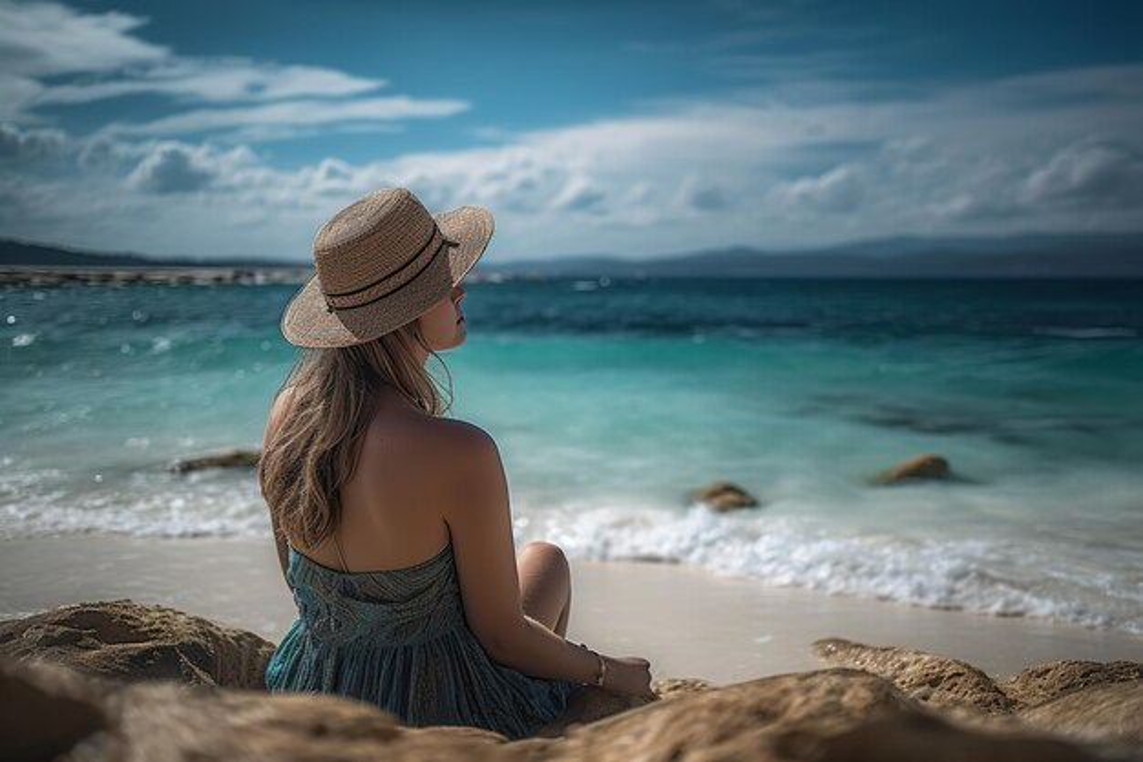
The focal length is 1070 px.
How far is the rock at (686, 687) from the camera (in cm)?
369.5
